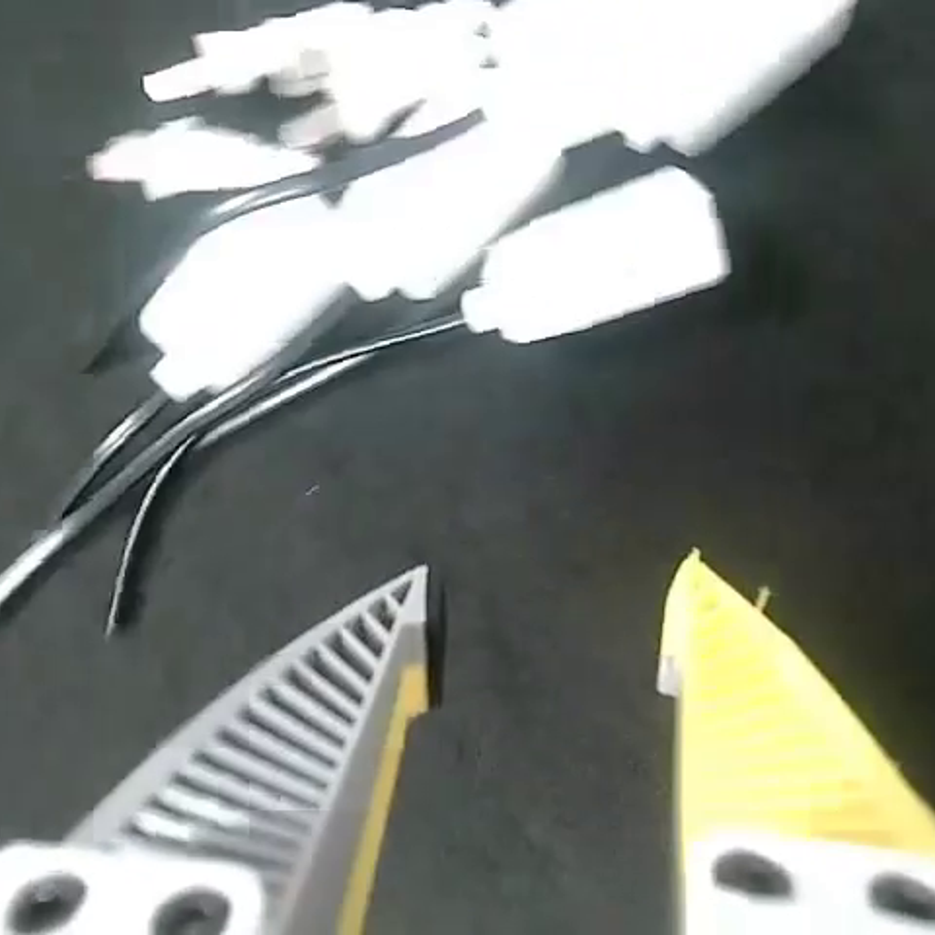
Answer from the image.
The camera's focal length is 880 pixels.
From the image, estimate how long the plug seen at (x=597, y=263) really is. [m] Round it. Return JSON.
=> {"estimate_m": 0.06}
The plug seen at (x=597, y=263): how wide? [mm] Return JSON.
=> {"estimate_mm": 27}
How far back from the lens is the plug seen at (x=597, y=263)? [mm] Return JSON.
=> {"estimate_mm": 195}
